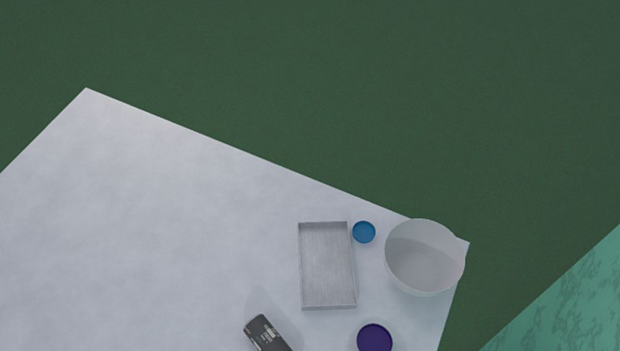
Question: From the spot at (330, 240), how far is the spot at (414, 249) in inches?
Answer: 8

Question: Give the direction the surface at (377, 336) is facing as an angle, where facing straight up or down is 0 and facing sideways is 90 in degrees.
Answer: 0

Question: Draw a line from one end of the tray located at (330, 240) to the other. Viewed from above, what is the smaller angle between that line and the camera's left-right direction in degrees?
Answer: 86

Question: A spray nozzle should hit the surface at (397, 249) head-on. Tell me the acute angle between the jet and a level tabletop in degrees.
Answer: 33

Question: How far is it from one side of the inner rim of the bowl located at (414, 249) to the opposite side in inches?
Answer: 7

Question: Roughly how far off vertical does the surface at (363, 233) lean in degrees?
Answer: 90

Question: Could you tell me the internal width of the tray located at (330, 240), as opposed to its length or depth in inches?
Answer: 5

